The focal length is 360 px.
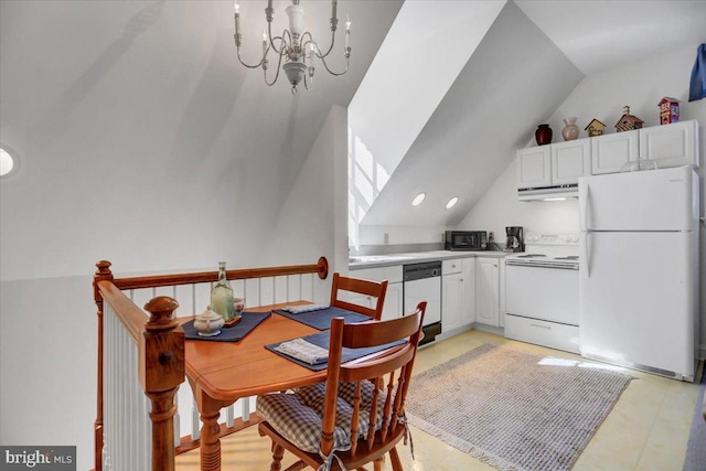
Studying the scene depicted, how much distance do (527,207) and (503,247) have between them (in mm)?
576

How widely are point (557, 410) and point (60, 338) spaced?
3299 millimetres

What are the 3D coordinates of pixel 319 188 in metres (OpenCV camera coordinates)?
(-0.25, -0.36, 2.68)

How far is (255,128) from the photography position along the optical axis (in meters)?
2.43

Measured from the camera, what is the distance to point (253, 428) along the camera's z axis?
2.28m

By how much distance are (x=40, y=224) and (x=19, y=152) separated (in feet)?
1.39

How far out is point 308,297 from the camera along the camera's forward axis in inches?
114

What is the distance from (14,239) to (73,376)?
3.18 feet

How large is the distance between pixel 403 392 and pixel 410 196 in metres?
2.88

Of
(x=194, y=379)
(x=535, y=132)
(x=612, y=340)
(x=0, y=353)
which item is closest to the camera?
(x=194, y=379)

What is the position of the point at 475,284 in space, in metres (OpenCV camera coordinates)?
(1.44, 0.57, 4.20)

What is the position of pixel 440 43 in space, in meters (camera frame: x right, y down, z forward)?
(0.72, -1.58, 2.94)

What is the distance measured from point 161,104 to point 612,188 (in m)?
3.53

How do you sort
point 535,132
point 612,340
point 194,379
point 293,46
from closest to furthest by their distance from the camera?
point 194,379, point 293,46, point 612,340, point 535,132

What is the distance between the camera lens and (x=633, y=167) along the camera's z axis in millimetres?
3180

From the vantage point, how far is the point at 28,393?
7.19ft

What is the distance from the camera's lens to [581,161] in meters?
3.65

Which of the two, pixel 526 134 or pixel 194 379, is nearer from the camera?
pixel 194 379

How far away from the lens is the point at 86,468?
7.81 ft

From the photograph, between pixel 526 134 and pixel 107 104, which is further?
pixel 526 134

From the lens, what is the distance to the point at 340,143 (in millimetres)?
2596

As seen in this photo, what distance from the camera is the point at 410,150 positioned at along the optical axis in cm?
333

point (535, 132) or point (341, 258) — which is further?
point (535, 132)
